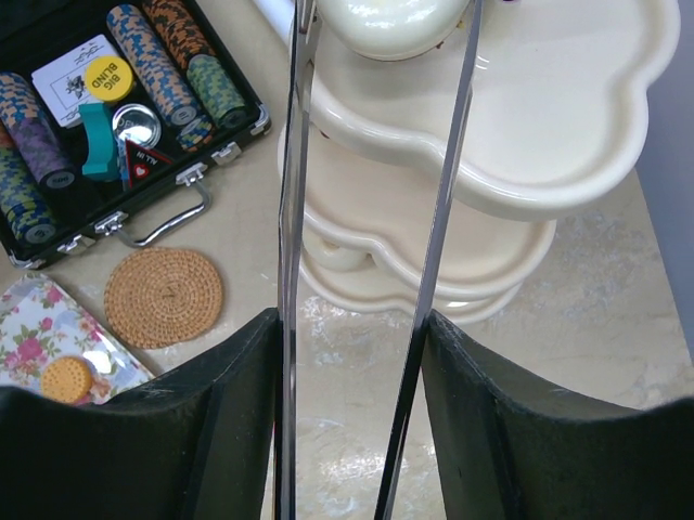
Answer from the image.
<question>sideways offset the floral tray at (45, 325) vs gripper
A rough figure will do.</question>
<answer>left 13 inches</answer>
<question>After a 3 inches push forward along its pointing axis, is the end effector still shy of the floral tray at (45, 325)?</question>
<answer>yes</answer>
